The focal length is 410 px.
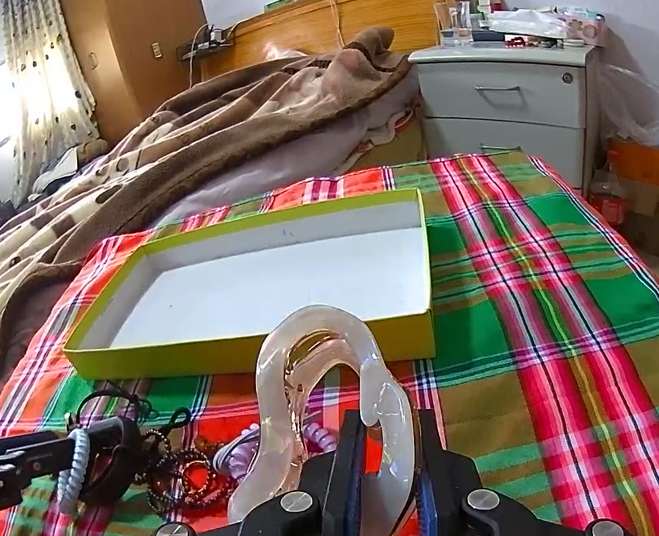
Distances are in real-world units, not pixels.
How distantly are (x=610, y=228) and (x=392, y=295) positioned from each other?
185mm

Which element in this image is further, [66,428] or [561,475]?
[66,428]

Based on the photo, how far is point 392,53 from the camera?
0.97 meters

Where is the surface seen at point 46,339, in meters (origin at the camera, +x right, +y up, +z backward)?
(-0.307, -0.063, -0.352)

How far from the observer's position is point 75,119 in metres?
2.13

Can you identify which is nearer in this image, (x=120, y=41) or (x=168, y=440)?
(x=168, y=440)

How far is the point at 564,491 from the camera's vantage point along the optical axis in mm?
129

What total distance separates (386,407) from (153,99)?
2178 millimetres

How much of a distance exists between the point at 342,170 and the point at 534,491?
747 millimetres

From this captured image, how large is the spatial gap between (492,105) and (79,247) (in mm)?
850

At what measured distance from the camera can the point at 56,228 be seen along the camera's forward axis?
83.0 cm

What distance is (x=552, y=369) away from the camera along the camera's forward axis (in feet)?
0.59

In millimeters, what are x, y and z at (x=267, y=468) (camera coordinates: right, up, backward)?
(-18, -53, -99)

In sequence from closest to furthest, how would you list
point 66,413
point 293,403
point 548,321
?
point 293,403
point 548,321
point 66,413

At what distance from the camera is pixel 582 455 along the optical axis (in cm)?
13.9

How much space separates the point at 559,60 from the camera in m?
0.64

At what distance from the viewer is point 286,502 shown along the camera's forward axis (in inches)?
2.76

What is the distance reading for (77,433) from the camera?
18.5 cm

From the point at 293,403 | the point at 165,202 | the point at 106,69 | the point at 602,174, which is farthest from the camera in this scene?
the point at 106,69

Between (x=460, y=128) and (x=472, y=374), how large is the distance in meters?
0.81

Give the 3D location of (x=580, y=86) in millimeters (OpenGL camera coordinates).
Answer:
(481, 387, -644)

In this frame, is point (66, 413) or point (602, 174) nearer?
point (66, 413)

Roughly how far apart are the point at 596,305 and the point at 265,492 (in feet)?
0.69
